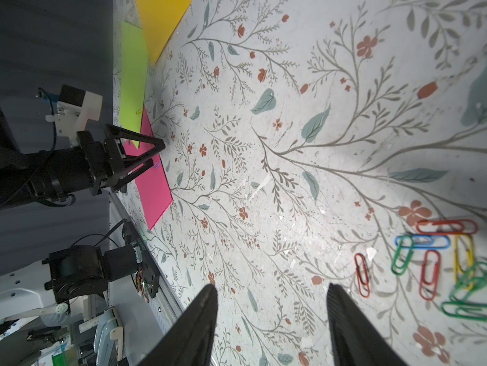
| fingertips to the green paperclip at (469,311) | 4.4 inches |
| depth of the yellow paperclip at (458,272) | 4.6 inches |
| the orange clip at (359,276) horizontal side vs hand | right |
| tool tip to the orange clip at (359,276) along axis | 1.8 inches |
